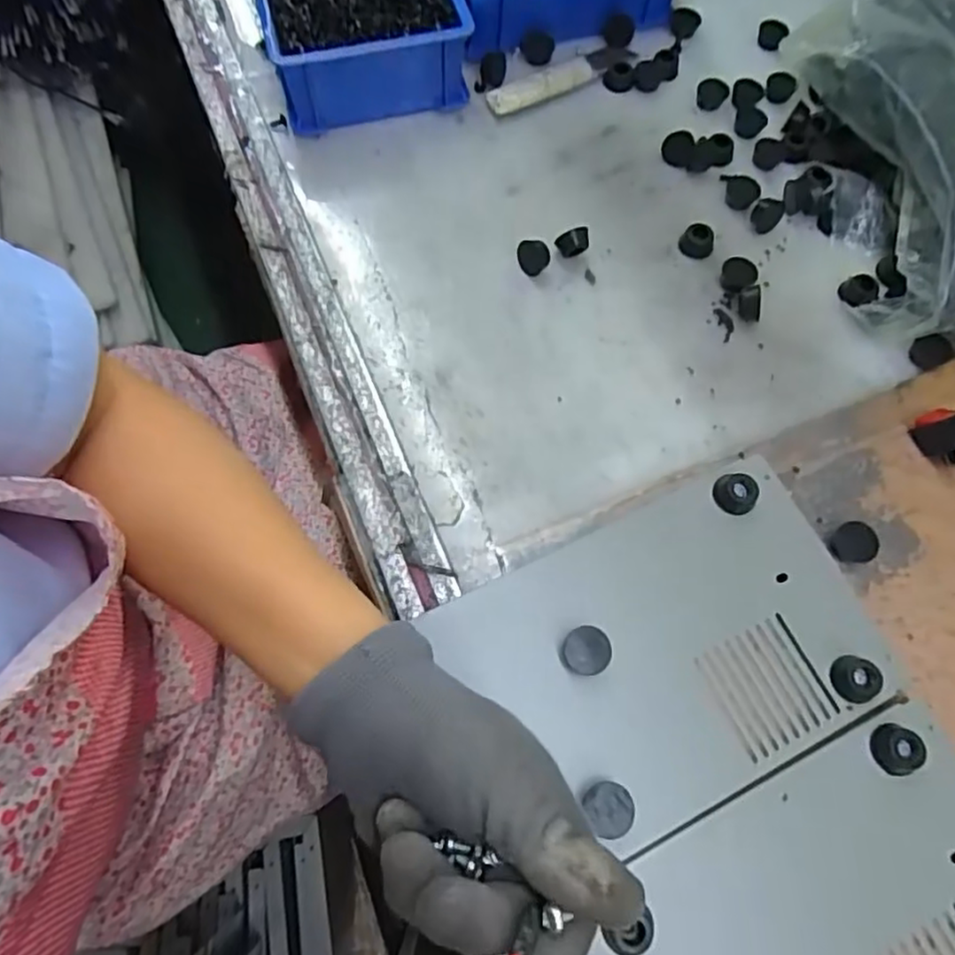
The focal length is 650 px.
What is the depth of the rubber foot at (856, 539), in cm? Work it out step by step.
Edge pixels: (827, 542), (879, 542)
Real span ≈ 3.2 cm
Span in pixels = 879 − 827 = 52 px
Depth = focal length × real span / span in pixels = 650 × 3.2 / 52 = 40.0 cm
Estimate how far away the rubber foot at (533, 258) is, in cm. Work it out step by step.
Edge pixels: (533, 239), (533, 277)
Real span ≈ 2.7 cm
Span in pixels = 277 − 239 = 38 px
Depth = focal length × real span / span in pixels = 650 × 2.7 / 38 = 46.2 cm
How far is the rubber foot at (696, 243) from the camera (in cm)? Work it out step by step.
Edge pixels: (696, 222), (696, 259)
Real span ≈ 2.7 cm
Span in pixels = 259 − 222 = 37 px
Depth = focal length × real span / span in pixels = 650 × 2.7 / 37 = 47.4 cm
